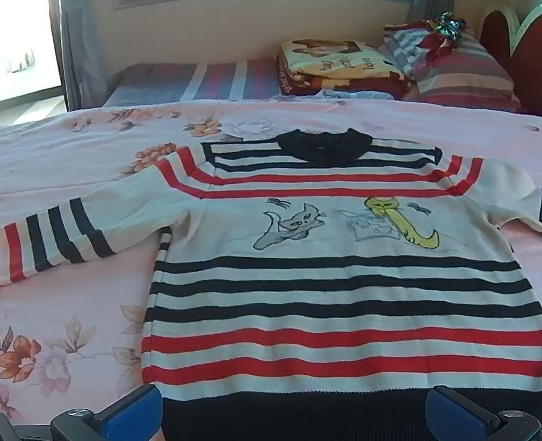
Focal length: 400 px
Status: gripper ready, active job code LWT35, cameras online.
Operator: Assess if the bed near (27, 175) is at a larger distance from the camera than the sweater near (339, 290).
Robot: Yes.
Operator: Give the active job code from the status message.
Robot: LWT35
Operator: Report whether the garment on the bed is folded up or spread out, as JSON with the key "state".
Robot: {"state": "spread out"}
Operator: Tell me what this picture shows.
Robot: A striped sweater with two cartoon cats on it lies on a pink floral bedspread, with gripper fingers at the bottom corners and folded bedding in the background.
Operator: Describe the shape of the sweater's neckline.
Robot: The neckline is rounded.
